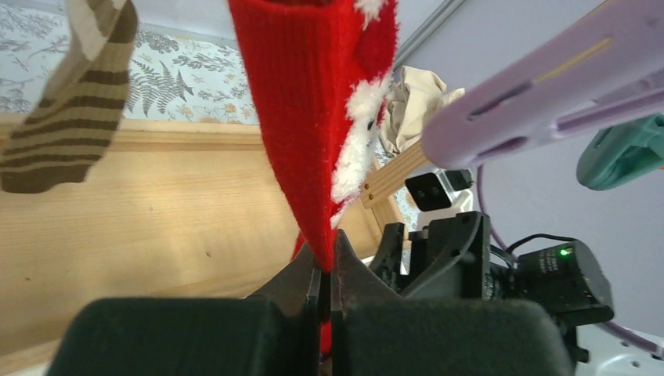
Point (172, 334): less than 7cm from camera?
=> Yes
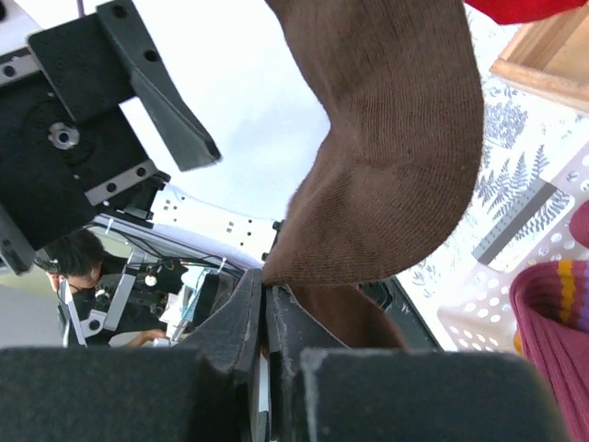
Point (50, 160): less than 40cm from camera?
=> Yes
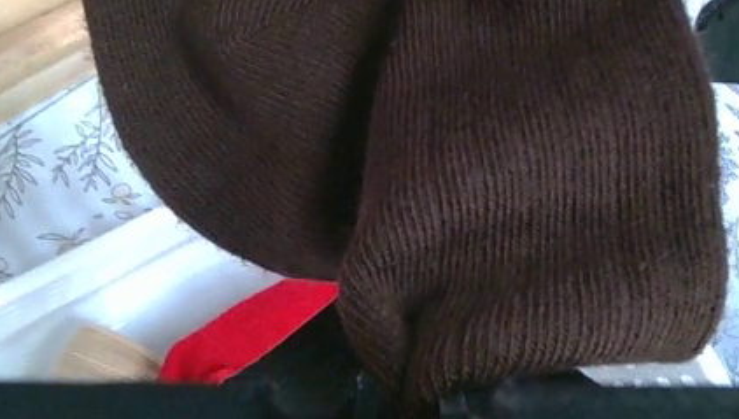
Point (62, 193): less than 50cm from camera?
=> Yes
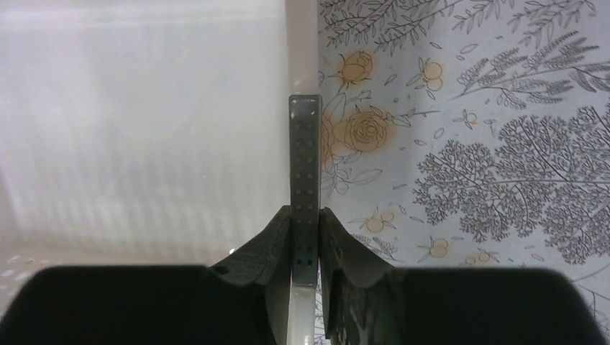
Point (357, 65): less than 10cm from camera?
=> No
